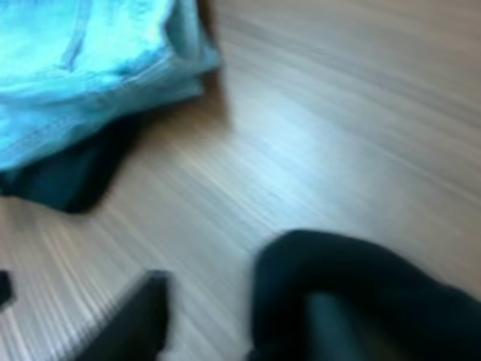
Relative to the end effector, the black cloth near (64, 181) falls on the left.
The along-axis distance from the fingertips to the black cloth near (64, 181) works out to 29.3 centimeters.
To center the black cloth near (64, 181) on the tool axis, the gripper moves 15.8 centimeters left and 15.7 centimeters down.
